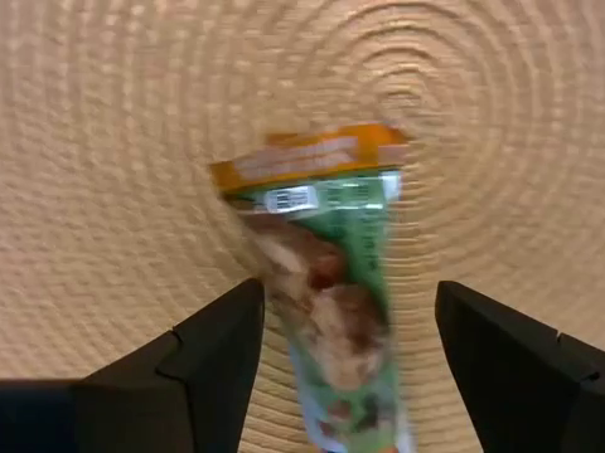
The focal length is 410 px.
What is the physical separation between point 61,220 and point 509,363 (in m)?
0.12

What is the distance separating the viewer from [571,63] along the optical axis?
0.10 meters

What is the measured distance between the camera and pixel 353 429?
0.375 ft

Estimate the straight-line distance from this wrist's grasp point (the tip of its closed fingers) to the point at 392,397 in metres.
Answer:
0.03

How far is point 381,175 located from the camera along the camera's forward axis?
9.9 centimetres

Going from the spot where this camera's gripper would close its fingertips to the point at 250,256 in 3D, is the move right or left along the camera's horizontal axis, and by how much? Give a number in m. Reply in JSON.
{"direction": "left", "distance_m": 0.031}

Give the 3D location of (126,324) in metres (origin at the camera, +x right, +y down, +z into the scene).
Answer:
(-0.055, 0.031, 0.130)

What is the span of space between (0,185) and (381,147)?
0.342 feet

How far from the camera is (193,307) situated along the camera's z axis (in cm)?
12.9

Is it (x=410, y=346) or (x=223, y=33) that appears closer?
(x=223, y=33)

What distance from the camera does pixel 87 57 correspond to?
104 millimetres

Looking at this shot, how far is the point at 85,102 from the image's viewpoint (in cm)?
10.8

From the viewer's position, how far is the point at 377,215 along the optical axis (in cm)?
10.1

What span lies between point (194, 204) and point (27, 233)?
0.05m

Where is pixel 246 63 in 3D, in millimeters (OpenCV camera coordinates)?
(-14, -41, 104)

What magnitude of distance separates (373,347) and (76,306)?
3.61 inches

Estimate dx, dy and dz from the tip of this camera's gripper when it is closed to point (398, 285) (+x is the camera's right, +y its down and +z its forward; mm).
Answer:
(15, -2, 17)

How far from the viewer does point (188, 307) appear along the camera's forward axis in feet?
0.42

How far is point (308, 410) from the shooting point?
11.8 cm

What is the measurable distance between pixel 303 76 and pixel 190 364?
76 millimetres

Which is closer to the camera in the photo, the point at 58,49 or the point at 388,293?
the point at 58,49

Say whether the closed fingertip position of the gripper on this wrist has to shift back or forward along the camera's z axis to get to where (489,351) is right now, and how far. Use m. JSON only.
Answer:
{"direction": "back", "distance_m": 0.033}

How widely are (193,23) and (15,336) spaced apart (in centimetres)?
11.1

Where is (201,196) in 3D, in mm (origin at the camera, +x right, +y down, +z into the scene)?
(-28, -8, 117)

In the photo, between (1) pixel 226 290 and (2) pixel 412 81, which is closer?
(2) pixel 412 81
